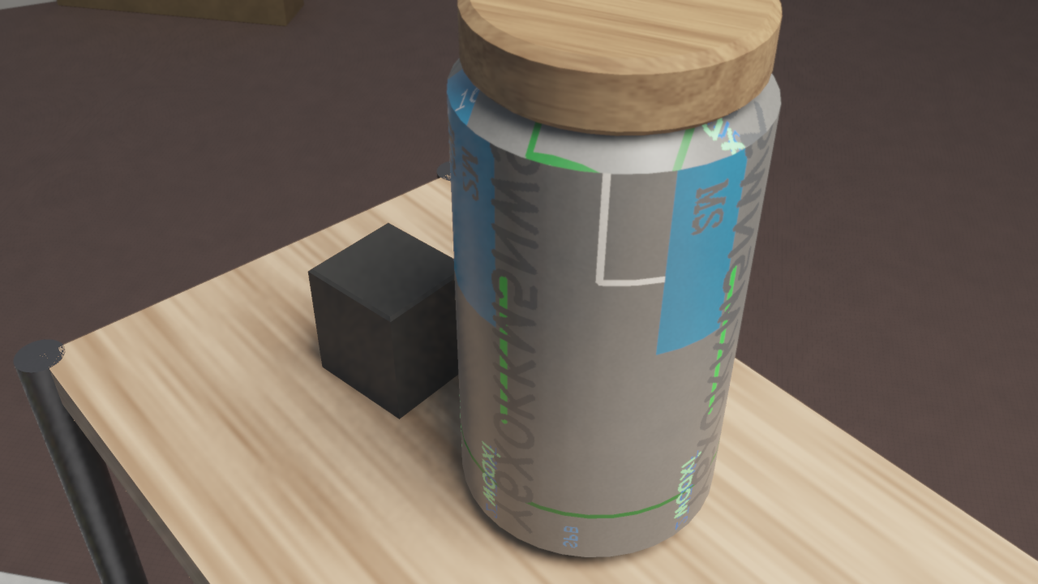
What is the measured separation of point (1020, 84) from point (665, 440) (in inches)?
119.54

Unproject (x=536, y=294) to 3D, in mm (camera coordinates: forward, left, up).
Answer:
(209, -3, 0)

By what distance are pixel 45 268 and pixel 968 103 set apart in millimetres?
2309

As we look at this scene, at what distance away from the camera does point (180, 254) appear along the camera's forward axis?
2281 mm

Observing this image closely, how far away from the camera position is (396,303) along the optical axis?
0.28 meters

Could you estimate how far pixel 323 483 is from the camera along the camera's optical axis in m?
0.28

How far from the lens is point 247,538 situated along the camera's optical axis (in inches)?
10.54

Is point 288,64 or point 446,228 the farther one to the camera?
point 288,64

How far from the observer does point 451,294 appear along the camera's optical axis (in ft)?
0.96

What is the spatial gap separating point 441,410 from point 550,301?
0.10 meters

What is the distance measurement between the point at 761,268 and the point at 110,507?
200.8 cm

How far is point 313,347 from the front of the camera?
32.3 cm

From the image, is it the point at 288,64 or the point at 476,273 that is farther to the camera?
the point at 288,64

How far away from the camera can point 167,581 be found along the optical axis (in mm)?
1636

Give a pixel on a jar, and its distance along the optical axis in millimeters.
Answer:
(603,254), 199 millimeters

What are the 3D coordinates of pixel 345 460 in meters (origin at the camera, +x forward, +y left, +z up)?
(0.288, 0.047, -0.046)

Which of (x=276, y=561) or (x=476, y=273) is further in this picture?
(x=276, y=561)

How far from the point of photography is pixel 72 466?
0.34 metres
